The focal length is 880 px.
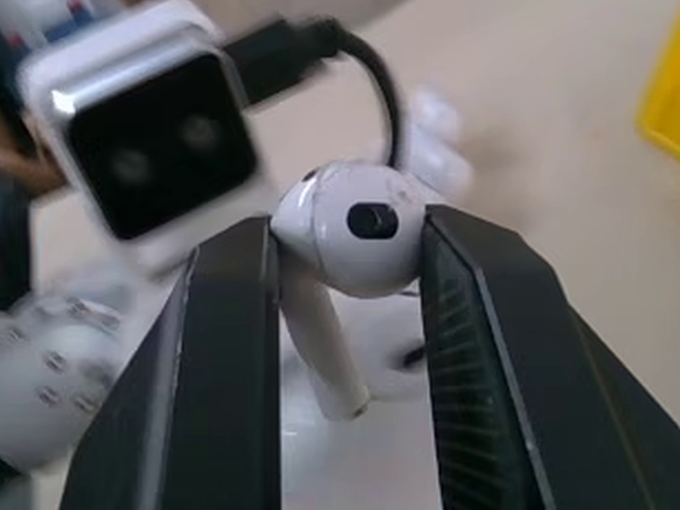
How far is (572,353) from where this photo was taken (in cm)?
7.2

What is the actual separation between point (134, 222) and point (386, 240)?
124 mm

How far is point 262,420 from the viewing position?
6.6cm

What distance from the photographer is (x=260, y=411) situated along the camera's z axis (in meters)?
0.066

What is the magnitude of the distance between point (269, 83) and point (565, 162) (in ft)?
0.854

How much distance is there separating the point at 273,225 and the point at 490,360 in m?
0.039

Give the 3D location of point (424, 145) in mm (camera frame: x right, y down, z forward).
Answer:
(44, -58, 458)

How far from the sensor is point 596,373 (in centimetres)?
7.0

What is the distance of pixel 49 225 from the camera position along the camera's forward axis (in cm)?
63.4

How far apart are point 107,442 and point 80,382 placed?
0.766 feet

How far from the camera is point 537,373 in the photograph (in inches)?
2.74

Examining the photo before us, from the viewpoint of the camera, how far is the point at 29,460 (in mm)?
299

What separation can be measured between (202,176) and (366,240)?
12.0 centimetres

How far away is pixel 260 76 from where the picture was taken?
21.6 cm

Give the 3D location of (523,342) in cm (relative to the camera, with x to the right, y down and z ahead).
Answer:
(1.5, 0.7, 7.2)

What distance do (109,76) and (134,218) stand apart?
3.6cm

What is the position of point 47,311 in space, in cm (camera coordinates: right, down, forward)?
(-9.8, 1.9, 29.1)

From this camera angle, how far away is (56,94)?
0.633 ft
